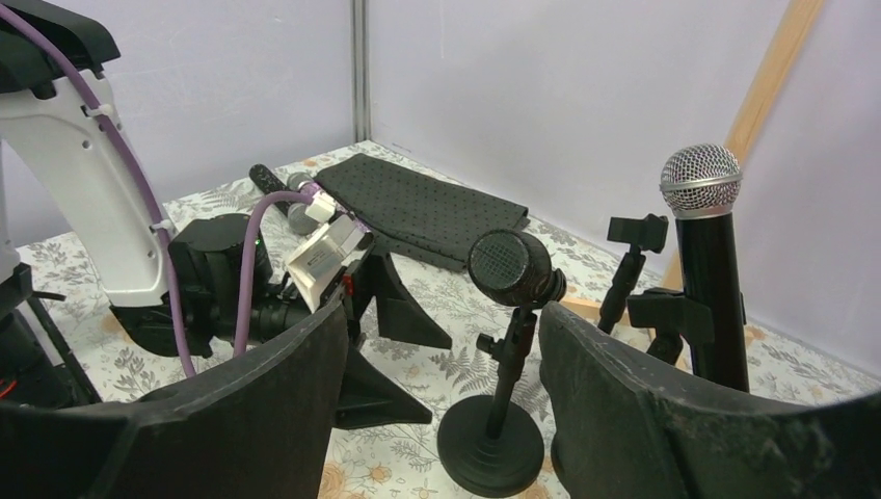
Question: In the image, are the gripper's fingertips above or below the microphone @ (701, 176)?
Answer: below

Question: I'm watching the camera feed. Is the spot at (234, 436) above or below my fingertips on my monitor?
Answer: below

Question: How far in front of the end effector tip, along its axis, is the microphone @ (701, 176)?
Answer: 146 millimetres

